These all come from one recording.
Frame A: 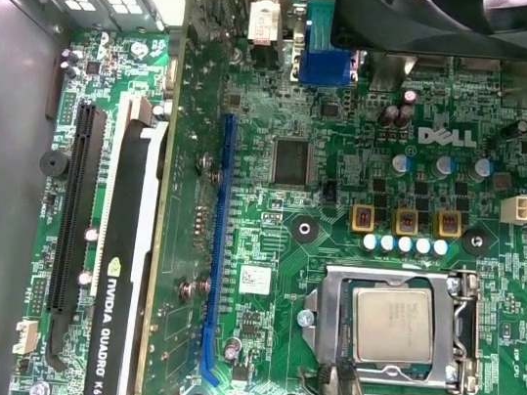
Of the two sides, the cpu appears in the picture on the right.
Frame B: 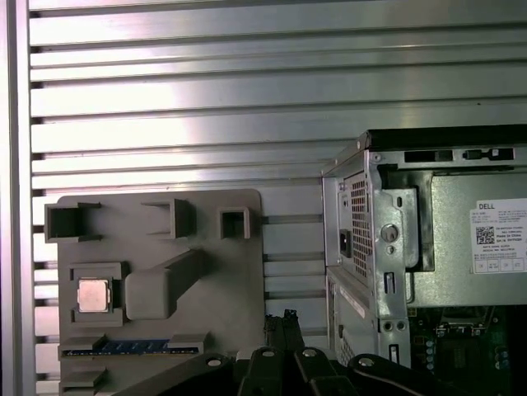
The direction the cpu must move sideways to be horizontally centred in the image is right.
